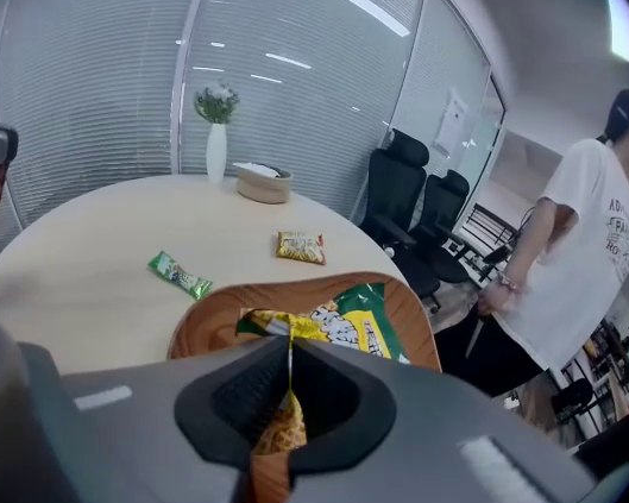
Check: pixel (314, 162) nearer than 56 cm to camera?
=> No.
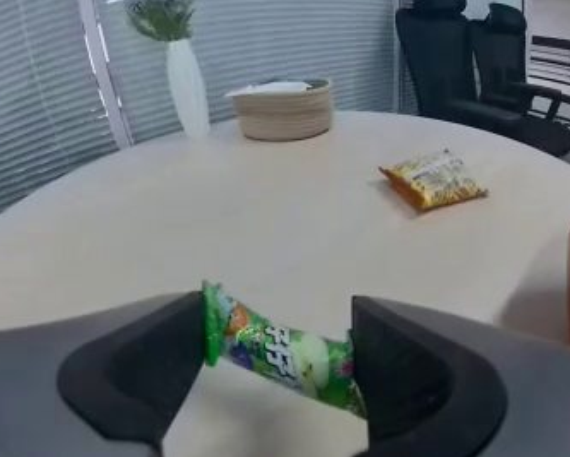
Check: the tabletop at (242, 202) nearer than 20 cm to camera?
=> No.
